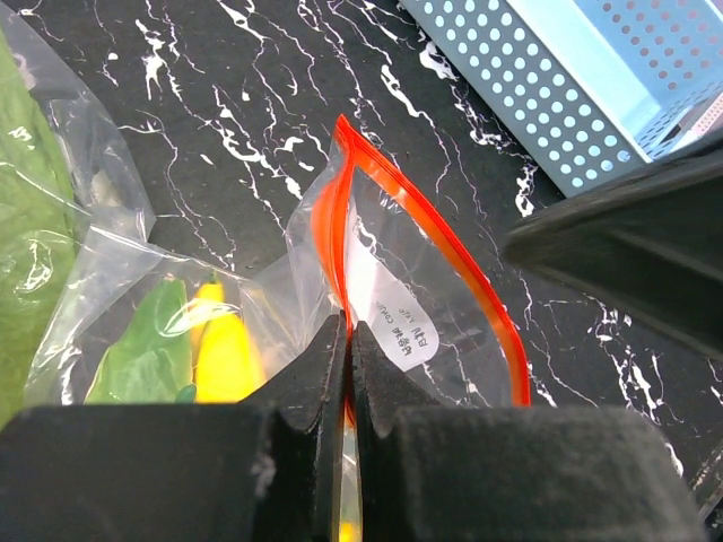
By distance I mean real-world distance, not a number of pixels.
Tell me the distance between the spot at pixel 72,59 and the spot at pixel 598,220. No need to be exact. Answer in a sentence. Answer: It's about 33 centimeters.
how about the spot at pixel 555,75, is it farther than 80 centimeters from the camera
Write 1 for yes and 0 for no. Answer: 0
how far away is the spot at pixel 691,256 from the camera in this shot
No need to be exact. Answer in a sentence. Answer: Its depth is about 13 centimeters.
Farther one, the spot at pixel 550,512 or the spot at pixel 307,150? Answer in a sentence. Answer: The spot at pixel 307,150 is more distant.
